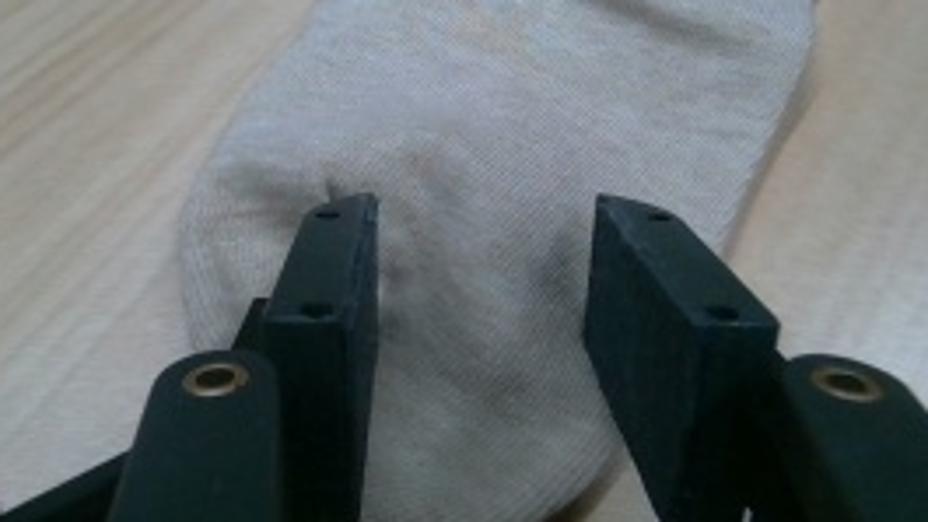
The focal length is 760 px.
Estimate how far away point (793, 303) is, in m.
0.11
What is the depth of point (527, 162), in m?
0.11
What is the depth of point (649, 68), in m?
0.12
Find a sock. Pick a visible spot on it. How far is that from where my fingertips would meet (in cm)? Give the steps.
Where the fingertips would meet: pixel (478, 268), depth ≈ 11.4 cm
Sock: pixel (544, 57), depth ≈ 12.4 cm
Ahead = object depth - fingertip depth = 12.4 - 11.4 = 1.0 cm
Right of the fingertips ≈ 1.2 cm
Down from the fingertips ≈ -3.4 cm
Total distance = sqrt(ahead^2 + right^2 + down^2) = sqrt(1.0^2 + 1.2^2 + (-3.4)^2) = 3.7 cm
